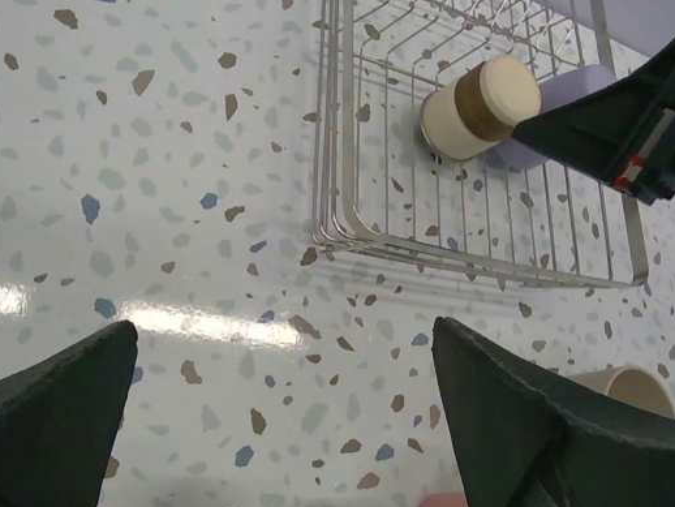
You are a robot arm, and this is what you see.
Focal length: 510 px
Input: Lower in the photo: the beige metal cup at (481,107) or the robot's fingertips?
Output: the robot's fingertips
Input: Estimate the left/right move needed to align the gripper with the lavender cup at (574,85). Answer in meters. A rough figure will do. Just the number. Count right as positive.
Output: 0.25
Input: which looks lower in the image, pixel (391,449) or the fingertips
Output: pixel (391,449)
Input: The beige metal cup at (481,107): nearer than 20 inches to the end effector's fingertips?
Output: yes
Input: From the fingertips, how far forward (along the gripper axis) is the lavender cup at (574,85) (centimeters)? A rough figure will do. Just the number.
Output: 33
